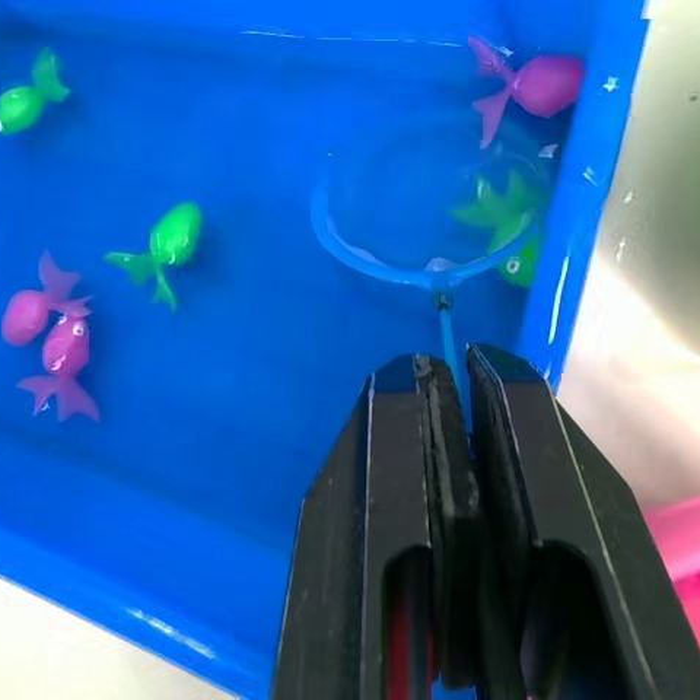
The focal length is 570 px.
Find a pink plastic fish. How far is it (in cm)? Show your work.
Position in the image: (24, 321)
Opposite edges: (22, 345), (73, 273)
Size in the image = √((73 − 22)² + (345 − 273)²) = 88 px
Actual size ≈ 3.2 cm
Distance = focal length × actual size / size in the image = 570 × 3.2 / 88 = 20.7 cm
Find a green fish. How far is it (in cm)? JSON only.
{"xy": [174, 239], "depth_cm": 19.2}
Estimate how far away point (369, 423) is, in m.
0.069
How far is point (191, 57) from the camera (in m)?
0.218
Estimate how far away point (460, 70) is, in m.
0.186
